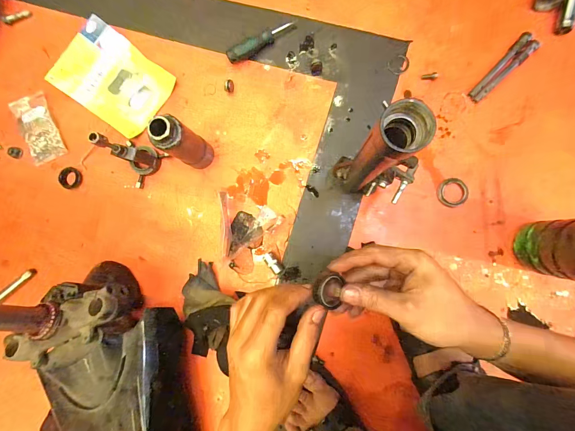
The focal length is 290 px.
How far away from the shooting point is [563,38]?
50.4 centimetres

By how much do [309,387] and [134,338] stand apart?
289mm

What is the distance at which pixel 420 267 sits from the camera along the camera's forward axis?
0.268 m

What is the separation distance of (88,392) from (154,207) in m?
0.304

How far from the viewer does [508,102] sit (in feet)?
1.688

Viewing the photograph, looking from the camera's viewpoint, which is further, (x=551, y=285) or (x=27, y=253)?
(x=27, y=253)

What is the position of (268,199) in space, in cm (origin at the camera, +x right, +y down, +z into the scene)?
(-3.5, -2.9, 53.6)

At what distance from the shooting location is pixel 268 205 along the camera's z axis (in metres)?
0.533

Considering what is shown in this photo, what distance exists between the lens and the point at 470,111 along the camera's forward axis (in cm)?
51.4

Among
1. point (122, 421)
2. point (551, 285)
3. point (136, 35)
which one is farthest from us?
point (136, 35)

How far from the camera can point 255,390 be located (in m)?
0.252

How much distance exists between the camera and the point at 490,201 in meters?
0.503

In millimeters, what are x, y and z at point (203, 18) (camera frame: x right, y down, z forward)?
(-174, -408, 605)

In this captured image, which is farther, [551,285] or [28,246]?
[28,246]

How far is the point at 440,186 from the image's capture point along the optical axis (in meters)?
0.511

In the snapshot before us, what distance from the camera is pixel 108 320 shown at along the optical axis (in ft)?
1.390

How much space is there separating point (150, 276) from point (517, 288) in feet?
2.139

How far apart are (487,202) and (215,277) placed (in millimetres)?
493

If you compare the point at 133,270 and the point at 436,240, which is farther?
the point at 133,270

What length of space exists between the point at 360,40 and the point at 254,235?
0.408 metres

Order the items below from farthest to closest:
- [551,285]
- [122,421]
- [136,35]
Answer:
[136,35] → [551,285] → [122,421]

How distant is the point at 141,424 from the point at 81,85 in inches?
23.44

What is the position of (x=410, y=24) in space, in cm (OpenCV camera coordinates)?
(22.4, -34.7, 53.4)
